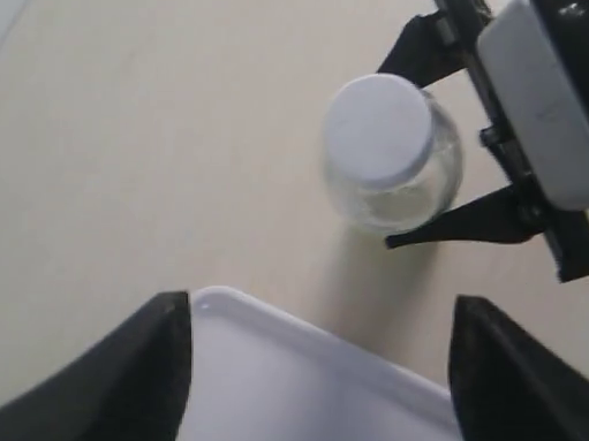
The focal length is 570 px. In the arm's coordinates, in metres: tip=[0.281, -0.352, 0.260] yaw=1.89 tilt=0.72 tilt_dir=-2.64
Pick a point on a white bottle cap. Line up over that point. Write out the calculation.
White bottle cap: pixel (380, 130)
Going straight down, the gripper lands at: (385, 375)
Offset right in the picture ≈ 0.011 m
Offset up in the picture ≈ 0.073 m
Picture right, in the arm's axes = (cos(yaw), sin(yaw)) = (cos(1.89), sin(1.89)) = (-0.314, 0.949)
Picture up, in the arm's axes = (-sin(yaw), cos(yaw)) = (-0.949, -0.314)
Move = offset right * picture right + offset up * picture up = 0.011 * (-0.314, 0.949) + 0.073 * (-0.949, -0.314) = (-0.073, -0.012) m
Goal = tip + move = (0.281, -0.352) + (-0.073, -0.012) = (0.208, -0.364) m
Length of the move = sqrt((-0.073)^2 + (-0.012)^2) = 0.074 m
Lined up already (within 0.02 m)? 0.074 >= 0.02, so no
